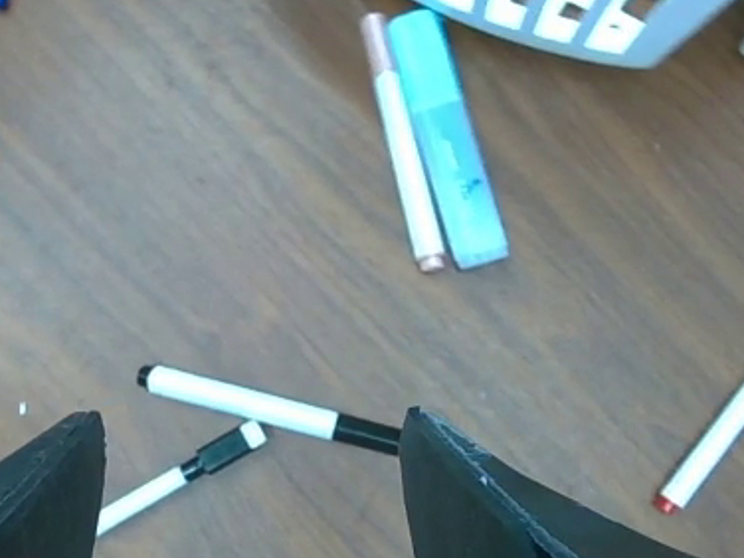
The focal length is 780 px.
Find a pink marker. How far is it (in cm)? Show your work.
Location: (404, 135)
Edge pixels: (369, 14), (433, 269)
Size in pixels = sqrt((433 - 369)^2 + (269 - 14)^2) = 263 px
Real size ≈ 12.2 cm
Depth = focal length * real size / size in pixels = 780 * 12.2 / 263 = 36.2 cm
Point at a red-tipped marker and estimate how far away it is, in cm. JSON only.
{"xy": [723, 432], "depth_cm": 32.2}
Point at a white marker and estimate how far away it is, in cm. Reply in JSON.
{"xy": [242, 404], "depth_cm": 35.0}
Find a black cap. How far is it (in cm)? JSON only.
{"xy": [222, 450], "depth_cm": 34.5}
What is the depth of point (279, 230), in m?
0.364
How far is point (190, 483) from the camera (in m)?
0.357
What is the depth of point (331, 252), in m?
0.359
